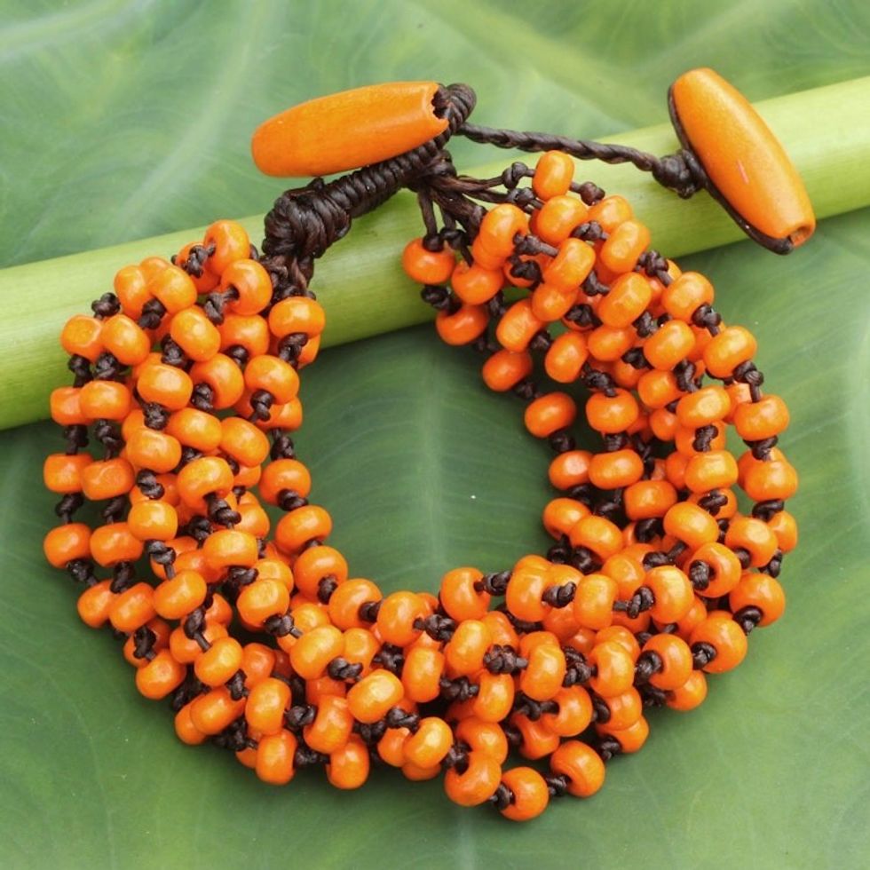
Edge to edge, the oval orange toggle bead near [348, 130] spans 9 mm.
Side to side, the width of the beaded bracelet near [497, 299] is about 85 mm.
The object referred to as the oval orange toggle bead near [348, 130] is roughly 22 mm long.
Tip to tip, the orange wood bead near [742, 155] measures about 25 mm.
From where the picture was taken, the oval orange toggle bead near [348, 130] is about 219 mm away.
